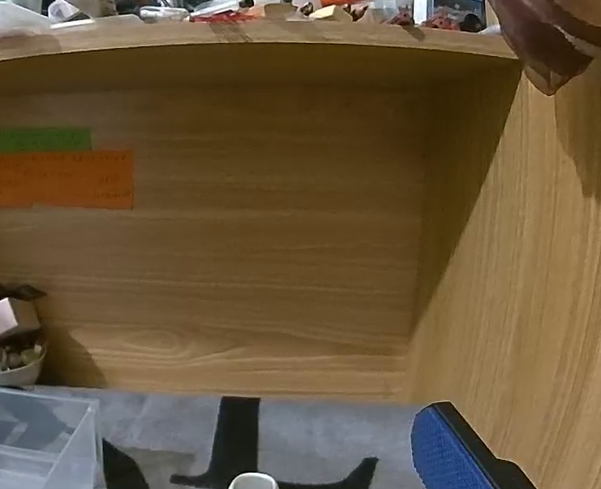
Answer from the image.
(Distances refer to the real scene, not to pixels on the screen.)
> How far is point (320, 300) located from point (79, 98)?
Approximately 349 mm.
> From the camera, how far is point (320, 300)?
Approximately 559 mm.
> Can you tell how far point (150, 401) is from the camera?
Approximately 492 mm.
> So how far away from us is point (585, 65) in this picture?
Approximately 183 mm.
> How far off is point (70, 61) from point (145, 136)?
Approximately 191 mm.
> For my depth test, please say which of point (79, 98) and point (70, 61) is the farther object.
Point (79, 98).
